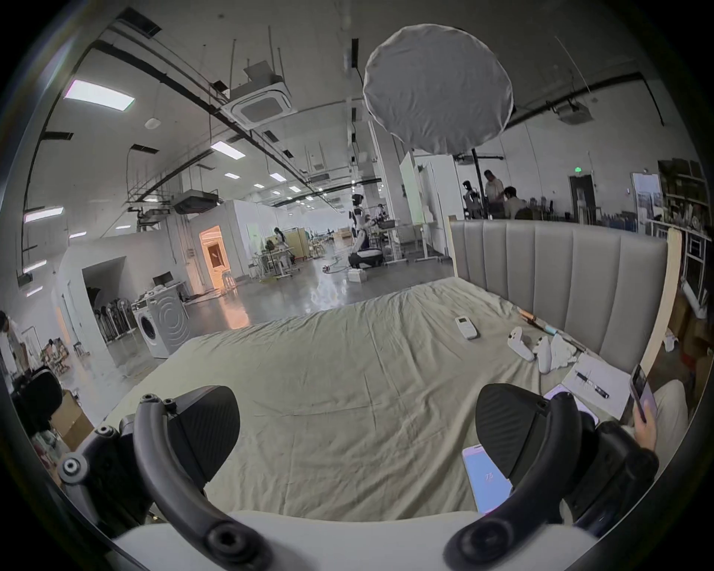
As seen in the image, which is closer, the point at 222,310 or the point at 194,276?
the point at 222,310

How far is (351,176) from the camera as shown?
7118mm

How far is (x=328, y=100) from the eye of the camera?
15.688ft

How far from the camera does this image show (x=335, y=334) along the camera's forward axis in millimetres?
905

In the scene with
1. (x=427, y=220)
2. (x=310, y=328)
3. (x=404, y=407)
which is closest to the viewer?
(x=404, y=407)

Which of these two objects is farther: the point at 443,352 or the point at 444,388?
the point at 443,352

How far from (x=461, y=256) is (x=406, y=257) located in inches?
138.14

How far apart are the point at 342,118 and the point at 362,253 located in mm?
5388

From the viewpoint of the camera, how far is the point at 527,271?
60.7cm

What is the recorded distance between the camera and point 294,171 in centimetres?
706.7

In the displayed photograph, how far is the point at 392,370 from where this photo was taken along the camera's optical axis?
599 millimetres

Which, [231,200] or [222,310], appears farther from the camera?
[231,200]

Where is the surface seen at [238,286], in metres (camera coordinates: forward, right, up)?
(6.154, -3.842, -0.022)

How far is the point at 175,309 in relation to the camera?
214.4 centimetres

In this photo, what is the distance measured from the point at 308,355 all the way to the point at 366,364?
0.822 ft

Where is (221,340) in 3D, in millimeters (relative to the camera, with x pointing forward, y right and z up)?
(1078, -816, -331)

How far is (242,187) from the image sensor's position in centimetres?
669.6

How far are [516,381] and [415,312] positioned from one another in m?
0.561

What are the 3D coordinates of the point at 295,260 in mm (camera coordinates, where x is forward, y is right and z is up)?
(7188, -2174, 891)

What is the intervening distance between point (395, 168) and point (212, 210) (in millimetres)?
6430

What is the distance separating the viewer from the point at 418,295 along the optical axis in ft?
3.622

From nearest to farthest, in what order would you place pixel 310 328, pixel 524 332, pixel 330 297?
pixel 524 332 < pixel 310 328 < pixel 330 297

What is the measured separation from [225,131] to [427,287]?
5736 mm
